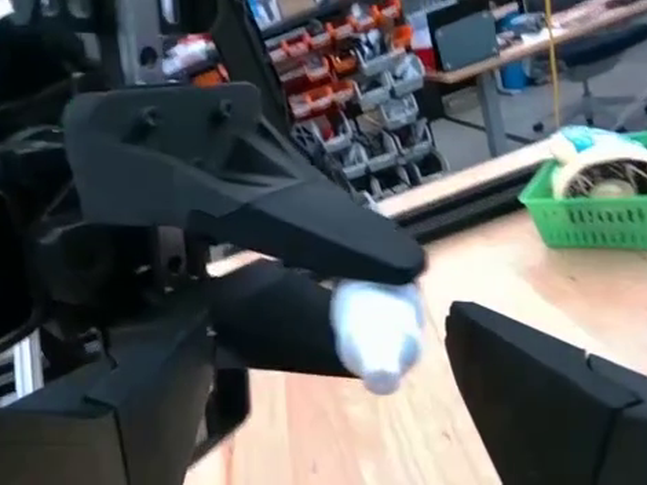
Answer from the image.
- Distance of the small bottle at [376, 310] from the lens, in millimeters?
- 76 mm
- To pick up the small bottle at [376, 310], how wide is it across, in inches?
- 0.6 in
